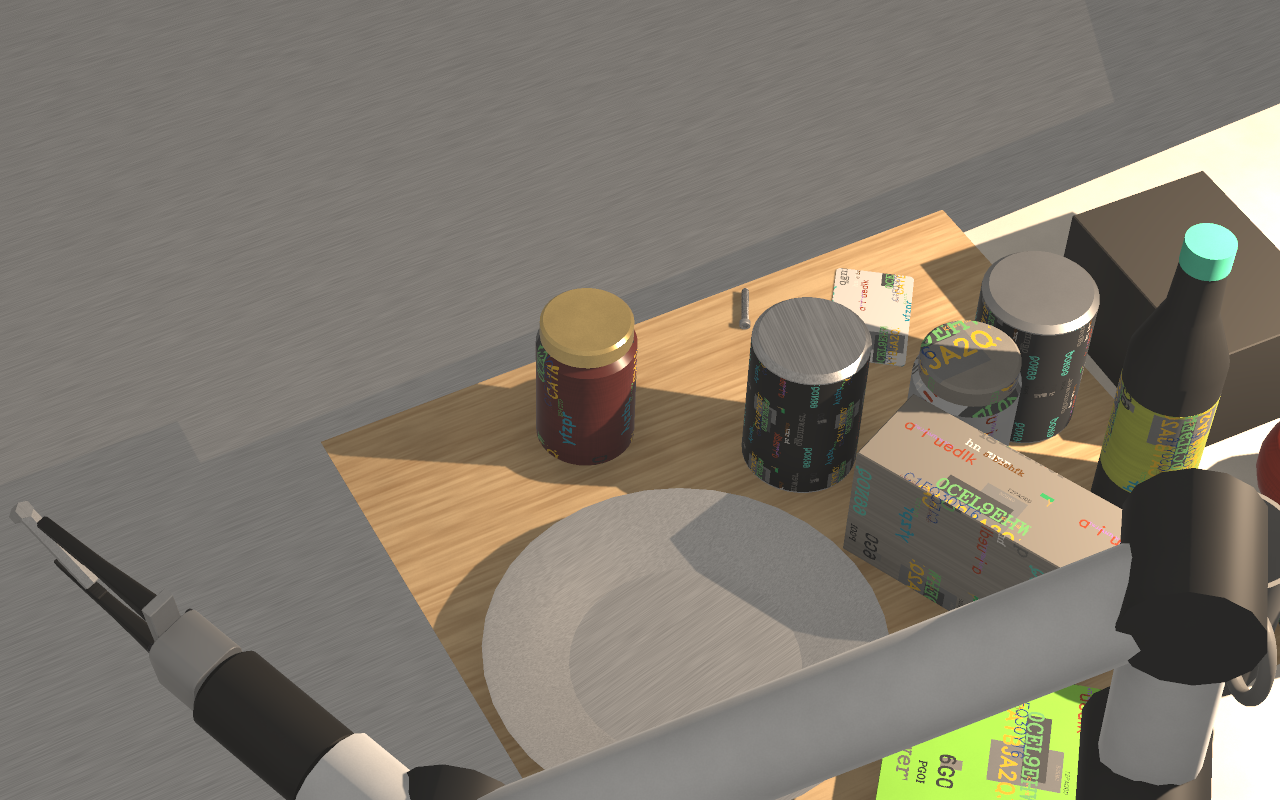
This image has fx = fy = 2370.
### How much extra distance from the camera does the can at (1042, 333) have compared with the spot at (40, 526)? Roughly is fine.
0.3 meters

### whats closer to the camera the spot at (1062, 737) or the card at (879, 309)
The spot at (1062, 737)

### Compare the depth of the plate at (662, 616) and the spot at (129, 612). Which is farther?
The plate at (662, 616)

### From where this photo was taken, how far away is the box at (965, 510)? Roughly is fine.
1.4 meters

